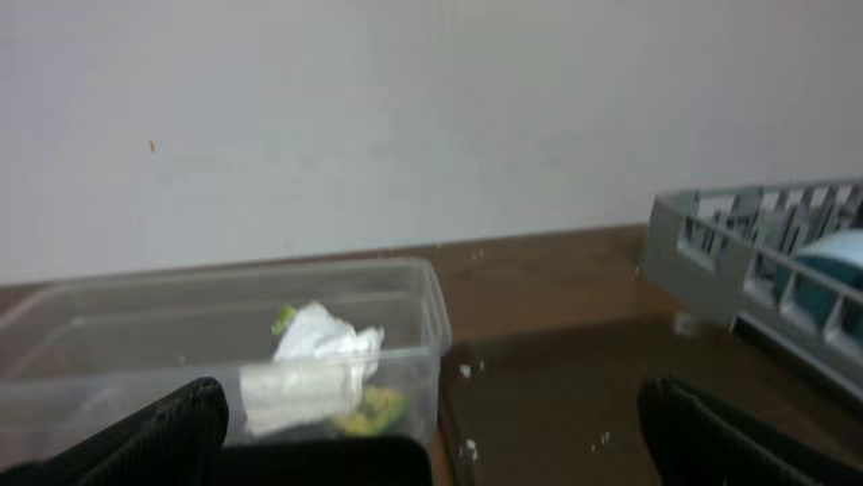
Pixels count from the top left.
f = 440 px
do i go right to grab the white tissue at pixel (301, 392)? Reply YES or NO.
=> NO
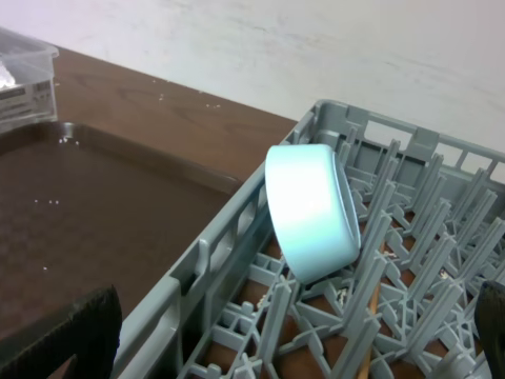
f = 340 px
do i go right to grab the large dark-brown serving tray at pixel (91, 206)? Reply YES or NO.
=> NO
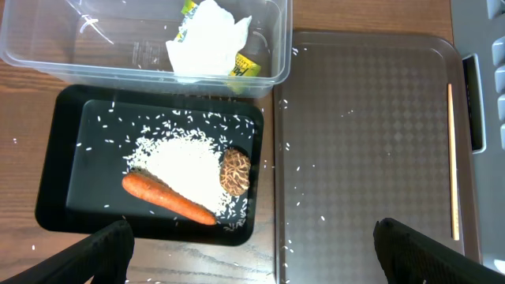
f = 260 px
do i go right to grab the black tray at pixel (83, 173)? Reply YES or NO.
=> NO
